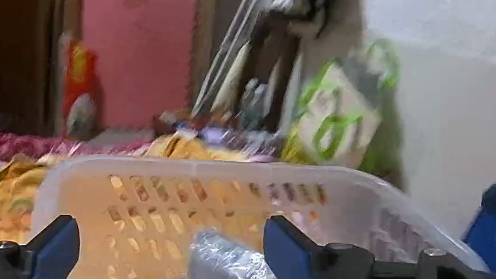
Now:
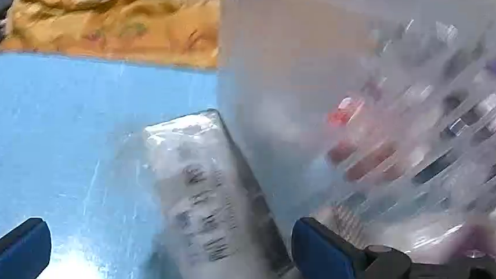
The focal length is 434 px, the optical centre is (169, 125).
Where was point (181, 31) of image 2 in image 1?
hidden
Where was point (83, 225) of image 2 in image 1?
out of view
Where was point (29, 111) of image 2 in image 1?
out of view
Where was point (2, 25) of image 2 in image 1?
out of view
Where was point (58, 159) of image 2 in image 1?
out of view
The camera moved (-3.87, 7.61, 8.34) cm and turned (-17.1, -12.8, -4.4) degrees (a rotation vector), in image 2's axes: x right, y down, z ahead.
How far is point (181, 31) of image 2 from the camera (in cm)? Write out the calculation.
Same point in image 1: hidden, so can't triangulate
Depth ≈ 92.0 cm
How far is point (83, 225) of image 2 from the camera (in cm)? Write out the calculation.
Same point in image 1: out of view, so can't triangulate
Depth ≈ 18.2 cm
